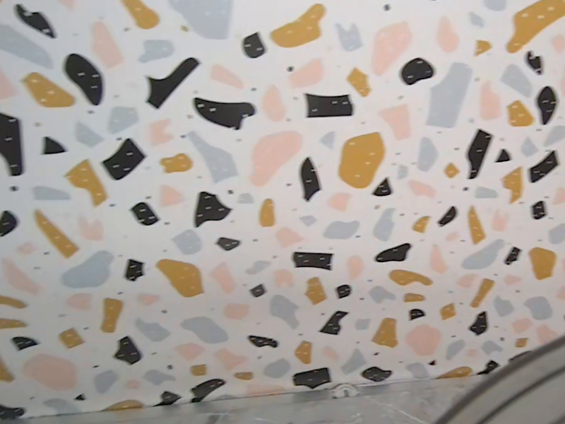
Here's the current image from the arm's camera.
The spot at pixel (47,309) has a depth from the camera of 61.4 centimeters.
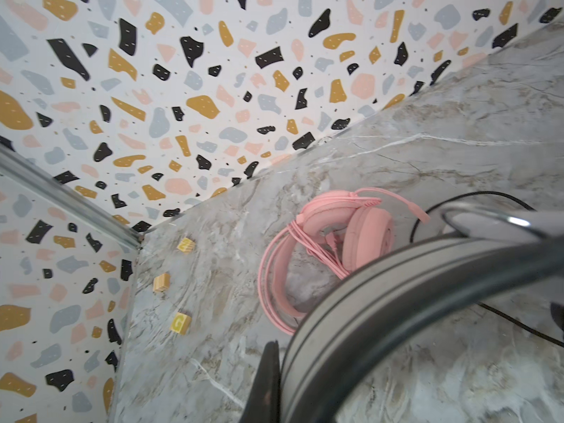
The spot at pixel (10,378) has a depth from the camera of 36.7 centimeters.
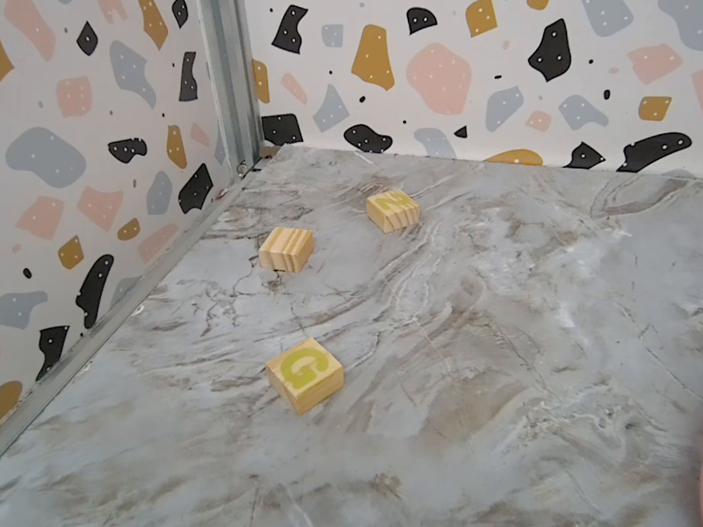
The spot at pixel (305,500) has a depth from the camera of 22.6 centimeters.
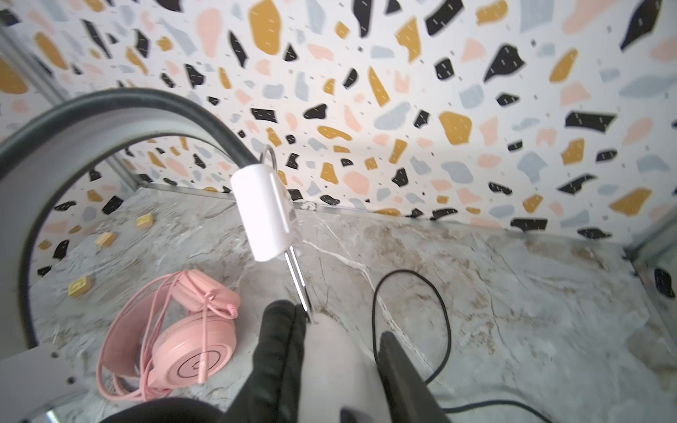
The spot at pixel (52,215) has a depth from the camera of 58.6 centimeters.
